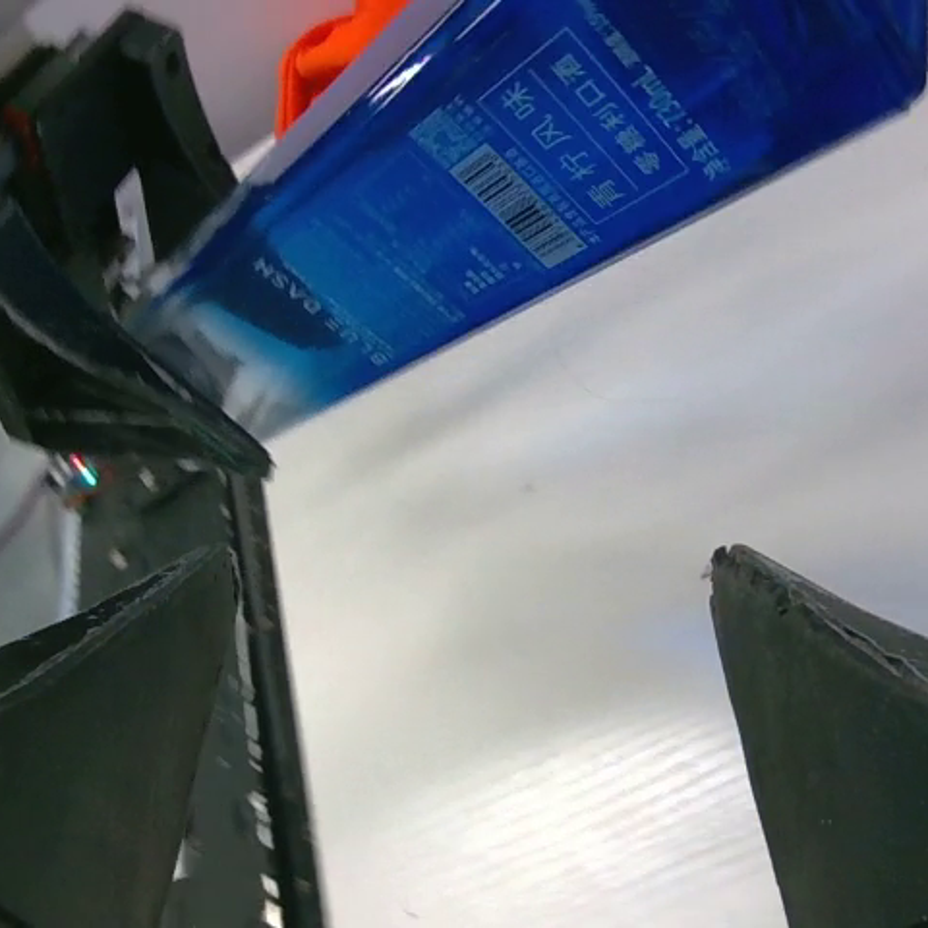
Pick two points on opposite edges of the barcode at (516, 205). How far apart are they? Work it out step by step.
Real span ≈ 2.9 cm
Edges: (468, 157), (569, 258)
Apparent span = √((569 − 468)² + (258 − 157)²) = 143 px
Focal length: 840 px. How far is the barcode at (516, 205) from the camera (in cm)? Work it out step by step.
Distance from the camera = focal length × real span / apparent span = 840 × 2.9 / 143 = 17.0 cm
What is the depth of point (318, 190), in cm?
18.1
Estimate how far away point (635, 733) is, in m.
0.311
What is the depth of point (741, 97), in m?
0.137
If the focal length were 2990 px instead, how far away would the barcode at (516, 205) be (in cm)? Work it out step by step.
Distance from the camera = focal length × real span / apparent span = 2990 × 2.9 / 143 = 60.6 cm
